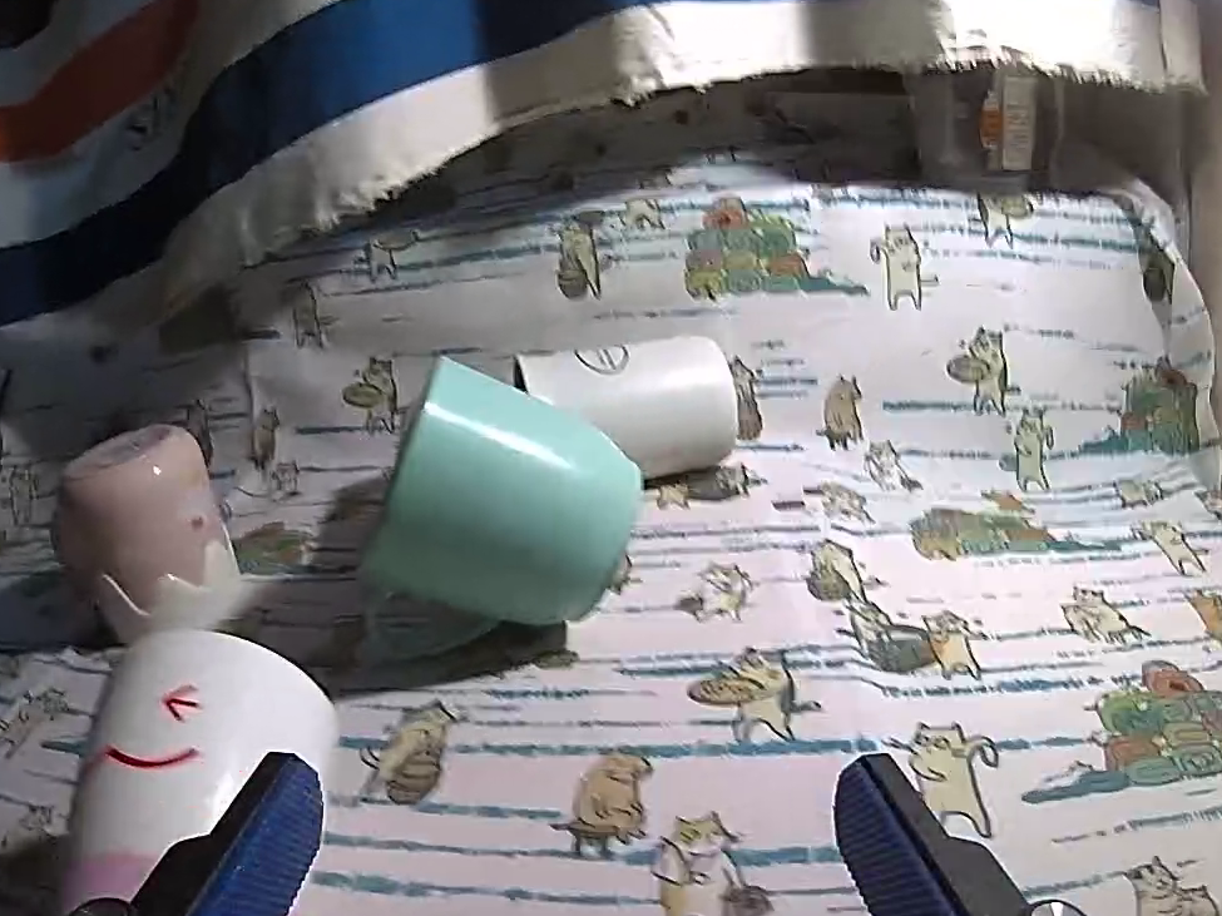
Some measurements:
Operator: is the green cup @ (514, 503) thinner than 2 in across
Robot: No
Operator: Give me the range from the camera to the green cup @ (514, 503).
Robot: It's roughly 0.259 m from the lens.
